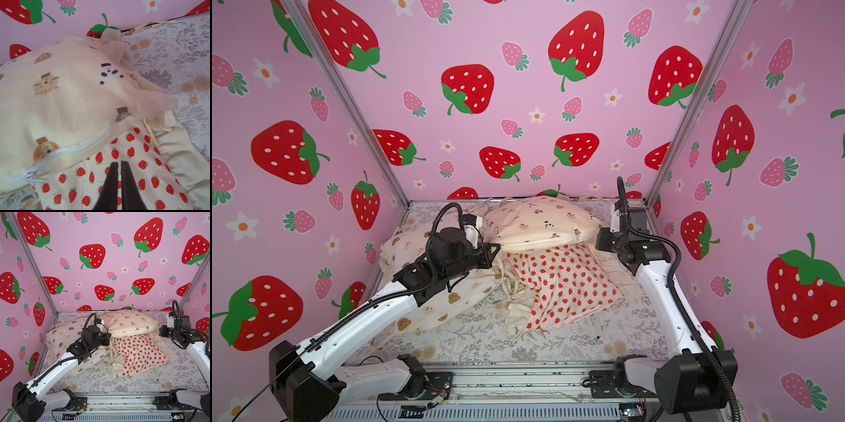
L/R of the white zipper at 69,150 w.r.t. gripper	Left
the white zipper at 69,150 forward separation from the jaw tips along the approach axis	2.9 centimetres
